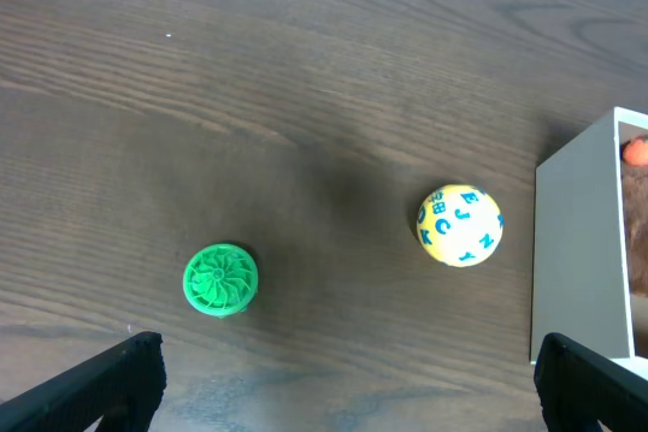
To reach the yellow ball, the green round toy would have to move horizontally in the image, toward the right.
The green round toy is the target; the vertical direction the yellow ball needs to travel in the image is down.
